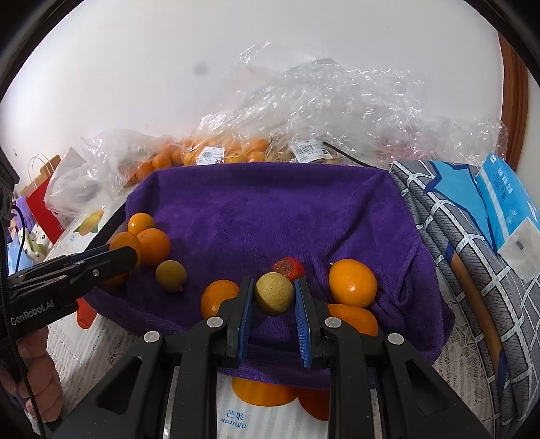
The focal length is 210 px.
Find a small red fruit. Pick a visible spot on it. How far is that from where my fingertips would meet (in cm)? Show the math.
Where the fingertips would meet: pixel (275, 287), depth ≈ 12.9 cm
Small red fruit: pixel (287, 265), depth ≈ 14.6 cm
Ahead = object depth − fingertip depth = 14.6 − 12.9 = 1.7 cm
Right of the fingertips ≈ 0.9 cm
Down from the fingertips ≈ -1.1 cm
Distance = √(ahead² + right² + down²) = √(1.7² + 0.9² + (-1.1)²) = 2.2 cm
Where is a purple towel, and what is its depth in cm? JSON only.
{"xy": [270, 209], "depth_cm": 22.7}
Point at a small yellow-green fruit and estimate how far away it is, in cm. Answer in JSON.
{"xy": [273, 294], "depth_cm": 10.6}
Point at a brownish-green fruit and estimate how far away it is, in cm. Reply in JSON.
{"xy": [170, 275], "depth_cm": 15.0}
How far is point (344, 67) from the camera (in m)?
0.264
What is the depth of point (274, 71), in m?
0.289
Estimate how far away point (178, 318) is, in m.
0.141
